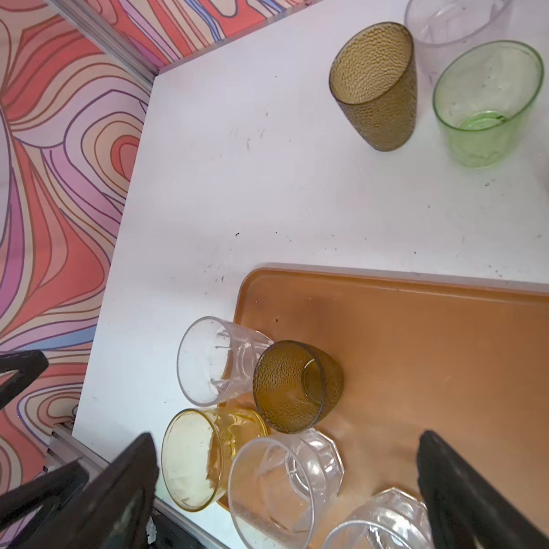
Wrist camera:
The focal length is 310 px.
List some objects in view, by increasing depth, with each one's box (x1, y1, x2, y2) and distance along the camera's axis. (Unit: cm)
yellow glass cup: [161, 407, 269, 511], 31.1 cm
brown textured cup: [329, 22, 417, 151], 31.4 cm
brown textured cup: [253, 340, 344, 433], 33.3 cm

